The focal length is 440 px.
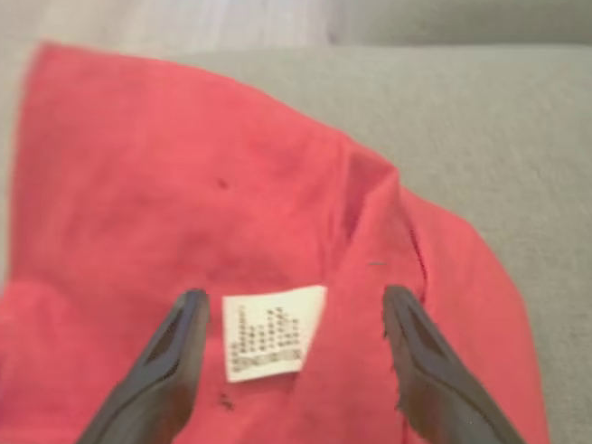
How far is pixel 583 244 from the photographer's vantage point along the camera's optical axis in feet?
0.57

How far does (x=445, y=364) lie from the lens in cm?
7.7

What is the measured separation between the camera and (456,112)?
223mm

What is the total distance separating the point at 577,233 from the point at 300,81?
0.15 m

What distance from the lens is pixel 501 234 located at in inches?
7.03

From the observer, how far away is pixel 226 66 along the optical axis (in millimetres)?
260

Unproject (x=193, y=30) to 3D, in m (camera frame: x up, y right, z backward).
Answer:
(0.383, -0.205, -0.918)

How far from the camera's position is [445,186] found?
19.5cm

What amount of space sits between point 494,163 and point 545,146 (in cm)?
2.7

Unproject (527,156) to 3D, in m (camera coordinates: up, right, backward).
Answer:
(0.029, 0.104, -0.203)

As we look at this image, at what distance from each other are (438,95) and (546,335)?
0.432 ft

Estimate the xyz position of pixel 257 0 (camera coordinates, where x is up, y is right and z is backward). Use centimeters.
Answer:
(46.9, -8.3, -97.7)

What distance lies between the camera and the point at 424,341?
82 mm

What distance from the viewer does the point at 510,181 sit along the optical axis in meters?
0.20

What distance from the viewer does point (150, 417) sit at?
68mm

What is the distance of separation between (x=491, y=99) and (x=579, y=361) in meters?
0.14

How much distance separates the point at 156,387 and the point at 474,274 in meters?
0.12

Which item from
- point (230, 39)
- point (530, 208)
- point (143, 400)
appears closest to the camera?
point (143, 400)

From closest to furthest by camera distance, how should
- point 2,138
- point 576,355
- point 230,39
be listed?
1. point 576,355
2. point 2,138
3. point 230,39

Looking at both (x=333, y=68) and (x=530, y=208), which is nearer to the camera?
(x=530, y=208)

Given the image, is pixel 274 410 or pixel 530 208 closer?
pixel 274 410

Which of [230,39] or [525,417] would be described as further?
[230,39]

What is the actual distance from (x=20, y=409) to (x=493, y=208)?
0.18 m
